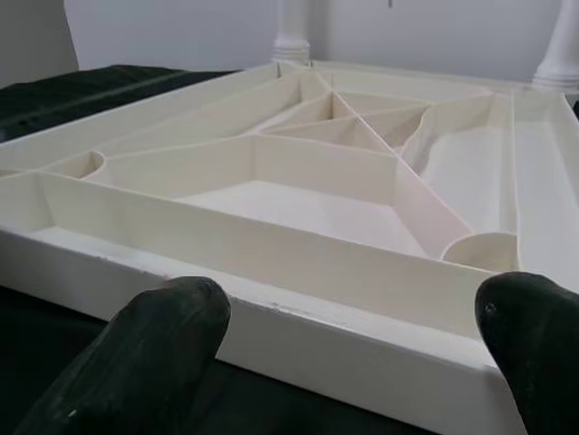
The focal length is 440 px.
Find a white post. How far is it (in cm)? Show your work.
Position in the image: (294, 26)
Endpoints: (277, 32), (306, 32)
Size in the image = 306 - 277 = 29 px
Actual size: about 3.7 cm
Depth = focal length * actual size / size in the image = 440 * 3.7 / 29 = 56.1 cm
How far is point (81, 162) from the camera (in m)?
0.234
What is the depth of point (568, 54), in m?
0.515
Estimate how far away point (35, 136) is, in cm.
22.3
